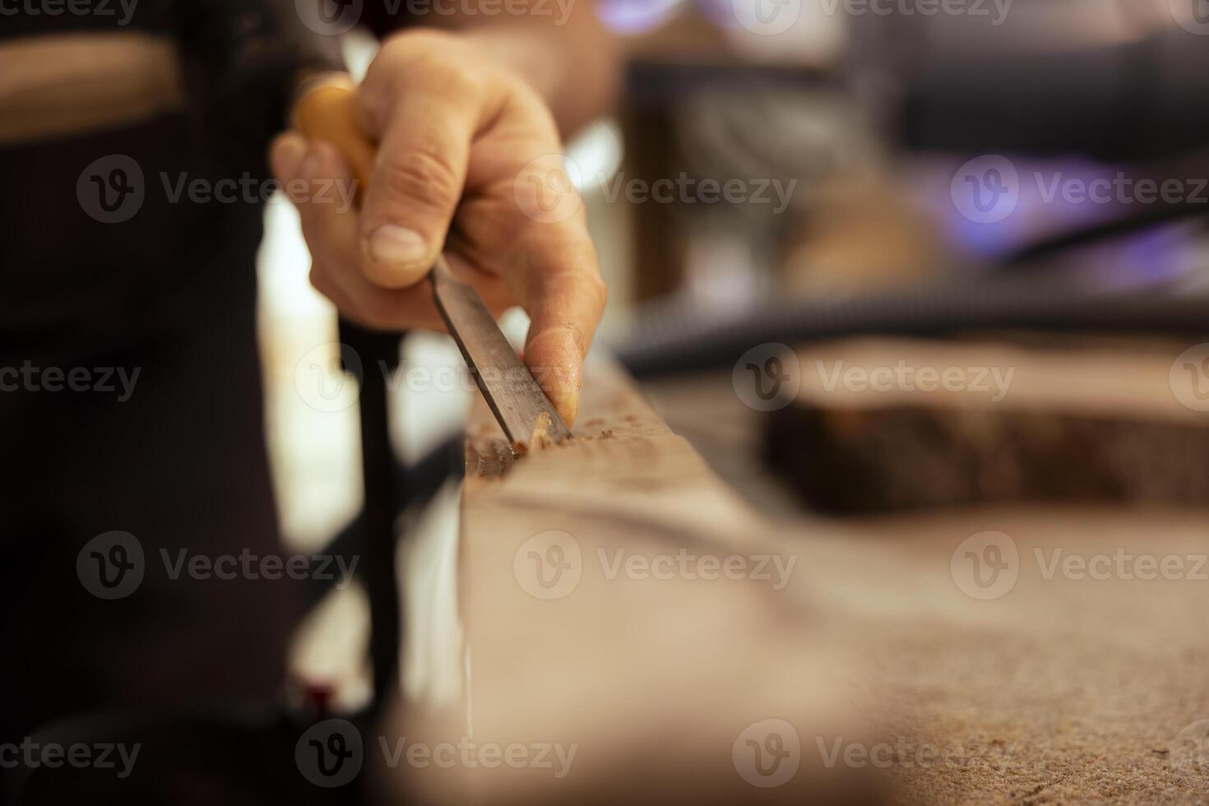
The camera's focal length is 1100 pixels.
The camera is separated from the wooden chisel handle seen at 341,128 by 41 cm.
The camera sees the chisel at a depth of 36 cm.
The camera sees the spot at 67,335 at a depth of 59 cm.
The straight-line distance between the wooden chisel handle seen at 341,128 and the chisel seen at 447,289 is 9 cm.
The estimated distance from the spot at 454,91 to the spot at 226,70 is 11 cm.
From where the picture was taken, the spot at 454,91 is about 38 cm away.
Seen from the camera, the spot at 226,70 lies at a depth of 43 cm.
